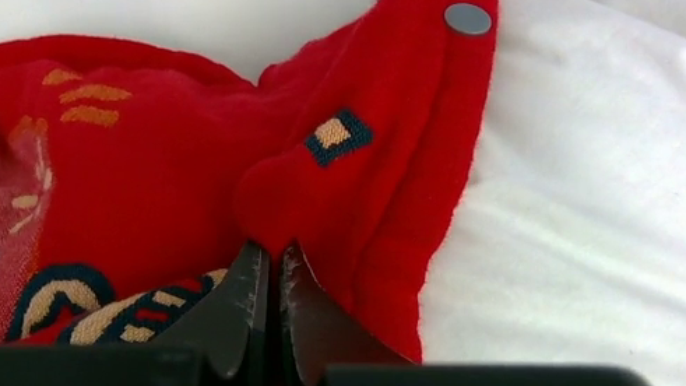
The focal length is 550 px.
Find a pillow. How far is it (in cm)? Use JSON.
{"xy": [597, 210], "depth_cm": 15.5}
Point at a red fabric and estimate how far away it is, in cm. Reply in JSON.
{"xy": [137, 155], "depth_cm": 20.0}
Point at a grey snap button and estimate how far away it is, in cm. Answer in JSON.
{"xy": [467, 17], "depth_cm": 16.6}
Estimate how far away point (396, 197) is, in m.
0.149
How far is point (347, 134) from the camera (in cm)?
14.8
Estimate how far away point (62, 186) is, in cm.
20.2
